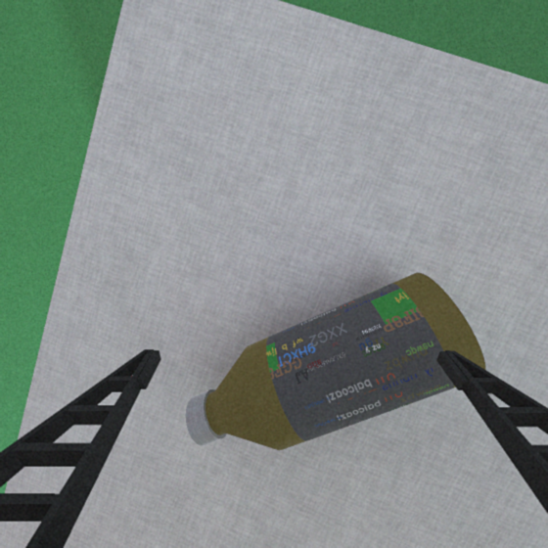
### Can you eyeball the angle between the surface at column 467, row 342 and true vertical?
86 deg.

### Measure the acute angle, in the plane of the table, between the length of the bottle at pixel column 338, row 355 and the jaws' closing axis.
26 deg.

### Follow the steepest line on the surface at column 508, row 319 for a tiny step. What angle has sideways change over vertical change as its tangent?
90 deg.

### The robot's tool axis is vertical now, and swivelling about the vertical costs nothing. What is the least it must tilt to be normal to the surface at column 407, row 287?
74 deg.

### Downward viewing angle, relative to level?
81 deg.

